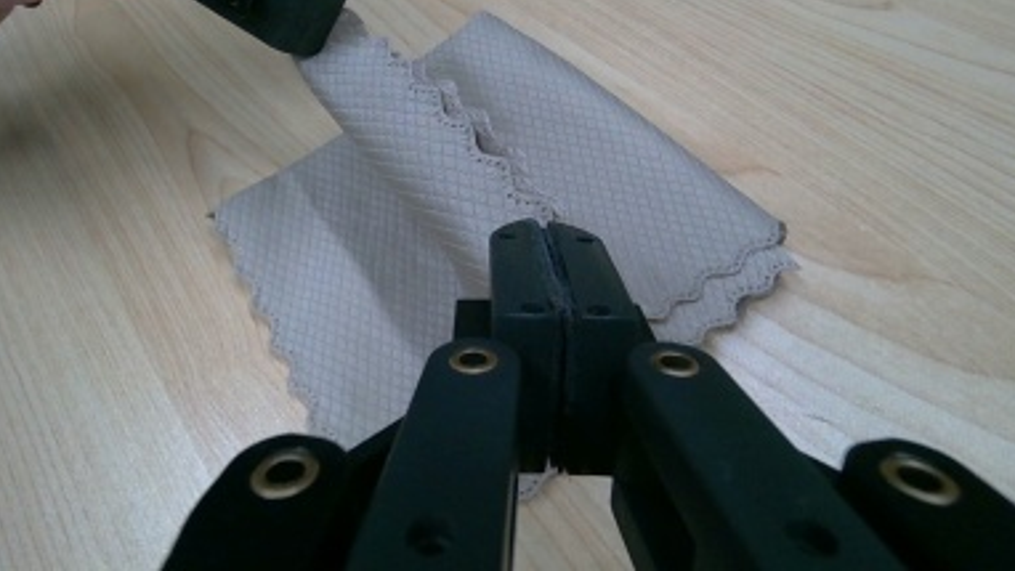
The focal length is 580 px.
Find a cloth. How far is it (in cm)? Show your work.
Position in the image: (344, 261)
Edges: (237, 264), (665, 135)
Apparent size = sqrt((665 - 237)^2 + (264 - 135)^2) = 447 px
Actual size: about 13.4 cm
Distance = focal length * actual size / apparent size = 580 * 13.4 / 447 = 17.4 cm
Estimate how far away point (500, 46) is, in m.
0.200
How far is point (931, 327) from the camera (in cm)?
14.6
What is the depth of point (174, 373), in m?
0.160
